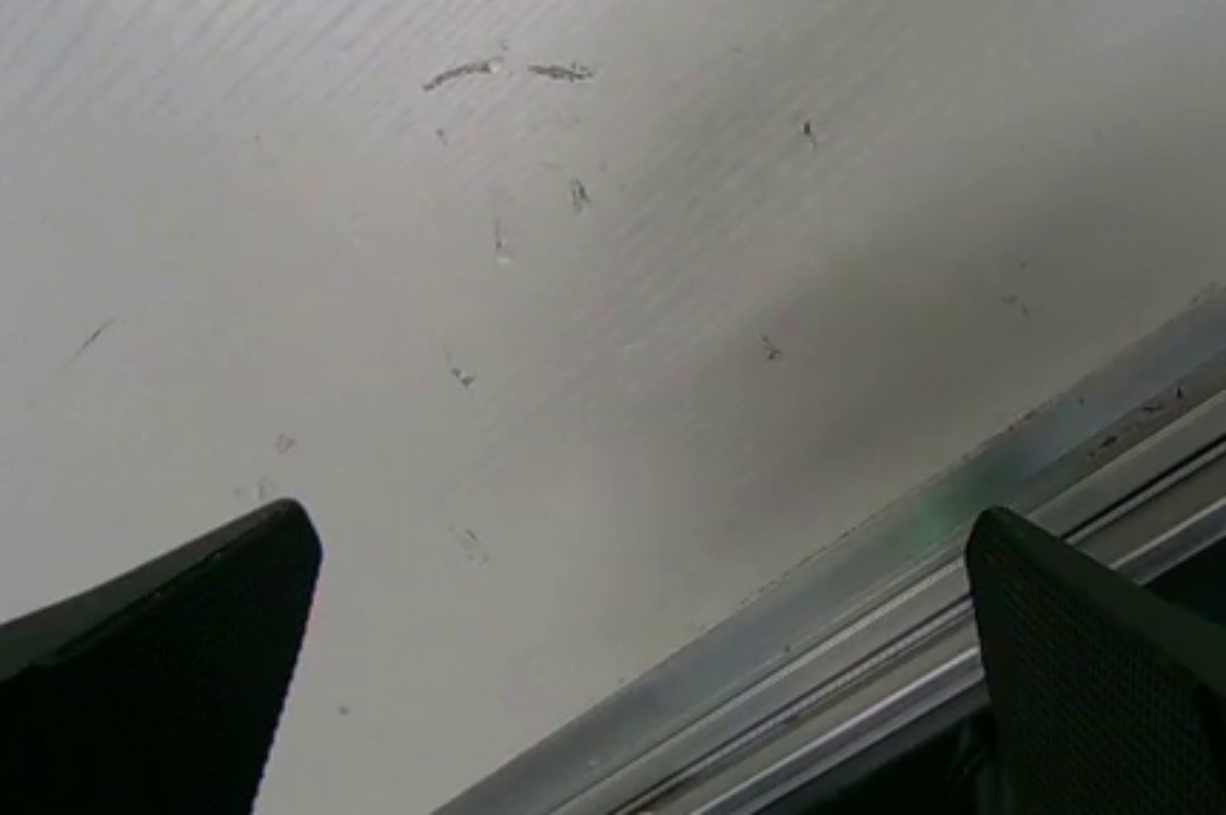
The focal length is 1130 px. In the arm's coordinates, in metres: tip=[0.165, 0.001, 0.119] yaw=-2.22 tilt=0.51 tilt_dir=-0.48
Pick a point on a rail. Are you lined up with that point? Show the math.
Rail: pixel (1144, 431)
Spot straight below the gripper: (708, 298)
Offset right in the picture ≈ 0.105 m
Offset up in the picture ≈ -0.034 m
Picture right, in the arm's axes = (cos(yaw), sin(yaw)) = (cos(-2.22), sin(-2.22)) = (-0.605, -0.797)
Picture up, in the arm's axes = (-sin(yaw), cos(yaw)) = (0.797, -0.605)
Move = offset right * picture right + offset up * picture up = 0.105 * (-0.605, -0.797) + (-0.034) * (0.797, -0.605) = (-0.091, -0.063) m
Target = tip + move = (0.165, 0.001) + (-0.091, -0.063) = (0.074, -0.062) m
Length of the move = sqrt((-0.091)^2 + (-0.063)^2) = 0.111 m
Lined up (within 0.02 m)? 0.111 >= 0.02, so no
